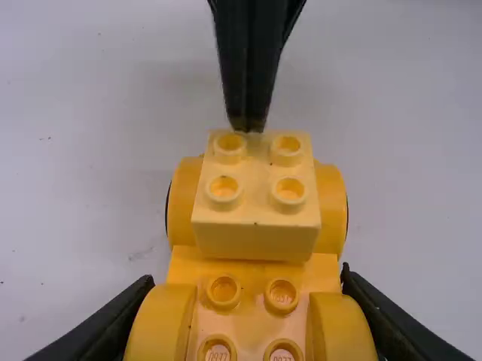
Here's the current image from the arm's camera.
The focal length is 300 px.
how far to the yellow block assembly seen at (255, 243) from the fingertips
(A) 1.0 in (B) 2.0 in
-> (A) 1.0 in
